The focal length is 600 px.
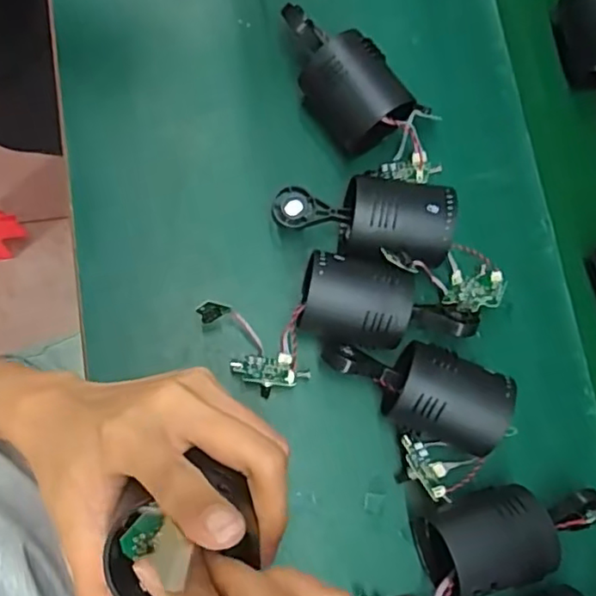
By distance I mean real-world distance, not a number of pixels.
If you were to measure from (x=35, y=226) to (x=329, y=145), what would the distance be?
0.89 m

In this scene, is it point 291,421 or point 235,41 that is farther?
point 235,41

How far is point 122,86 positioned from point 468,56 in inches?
10.77

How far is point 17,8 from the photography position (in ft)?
2.00

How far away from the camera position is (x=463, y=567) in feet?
1.16

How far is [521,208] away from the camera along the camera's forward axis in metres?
0.47

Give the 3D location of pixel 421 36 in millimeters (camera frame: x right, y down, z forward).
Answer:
(95, -207, 501)

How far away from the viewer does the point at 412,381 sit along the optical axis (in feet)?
1.22

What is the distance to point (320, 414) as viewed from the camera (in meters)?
0.42

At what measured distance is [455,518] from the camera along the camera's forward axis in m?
0.37

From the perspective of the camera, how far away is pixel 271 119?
0.47m

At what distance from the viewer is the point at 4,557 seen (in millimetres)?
269

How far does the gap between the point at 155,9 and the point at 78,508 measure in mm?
399

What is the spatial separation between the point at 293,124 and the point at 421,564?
1.074 feet

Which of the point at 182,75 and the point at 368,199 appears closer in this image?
the point at 368,199

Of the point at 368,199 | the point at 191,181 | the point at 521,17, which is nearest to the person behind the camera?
the point at 368,199

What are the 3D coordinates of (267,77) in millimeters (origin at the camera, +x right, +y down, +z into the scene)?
(-26, -170, 475)

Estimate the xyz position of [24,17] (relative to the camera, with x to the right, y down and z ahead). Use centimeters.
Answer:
(-28.7, -29.2, 61.4)

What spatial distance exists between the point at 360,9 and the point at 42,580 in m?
0.47

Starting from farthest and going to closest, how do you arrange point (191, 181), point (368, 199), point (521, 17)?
point (521, 17) → point (191, 181) → point (368, 199)

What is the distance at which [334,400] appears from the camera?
16.47 inches

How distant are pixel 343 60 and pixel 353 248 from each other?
12.8 centimetres

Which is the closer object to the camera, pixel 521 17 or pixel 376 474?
pixel 376 474
